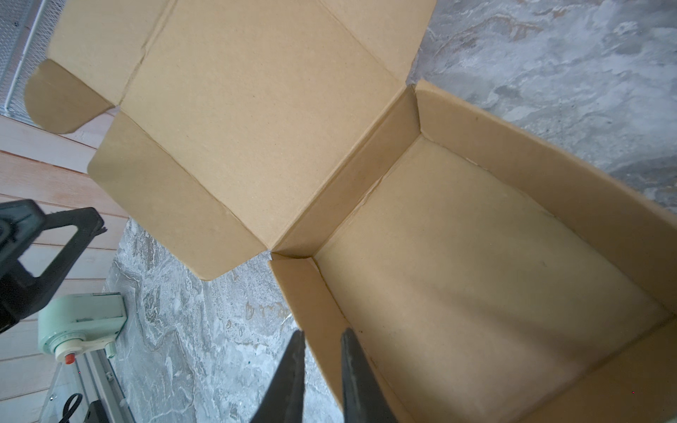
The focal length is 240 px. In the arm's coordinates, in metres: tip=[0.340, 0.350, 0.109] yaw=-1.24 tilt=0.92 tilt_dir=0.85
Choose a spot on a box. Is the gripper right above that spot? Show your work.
Box: pixel (445, 235)
Where the gripper would land: (396, 319)
Offset right in the image ≈ 0.038 m
Offset up in the image ≈ 0.053 m
Image right, in the arm's axes = (cos(yaw), sin(yaw)) = (cos(-1.24), sin(-1.24)) = (0.325, -0.946)
Image up, in the arm's axes = (-sin(yaw), cos(yaw)) = (0.946, 0.325)
Move = offset right · image right + offset up · image up = 0.038 · (0.325, -0.946) + 0.053 · (0.946, 0.325) = (0.062, -0.019) m
Goal = tip + move = (0.340, 0.350) + (0.062, -0.019) = (0.402, 0.331) m
Length of the move = √(0.062² + (-0.019)²) = 0.065 m
Lined up (within 0.02 m)? 0.065 ≥ 0.02, so no
